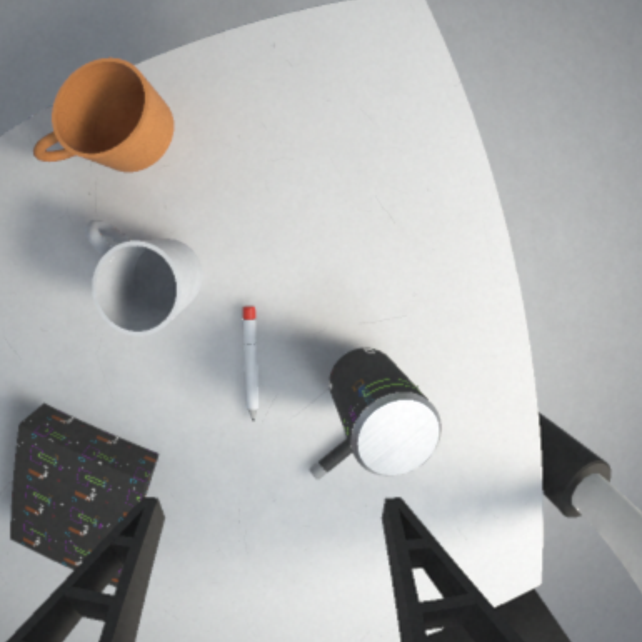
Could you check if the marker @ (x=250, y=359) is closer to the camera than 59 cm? Yes.
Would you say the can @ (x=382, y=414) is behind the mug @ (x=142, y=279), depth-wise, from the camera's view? No.
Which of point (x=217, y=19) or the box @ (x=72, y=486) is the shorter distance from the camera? The box @ (x=72, y=486).
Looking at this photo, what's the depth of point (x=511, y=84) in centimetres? 104.1 cm.
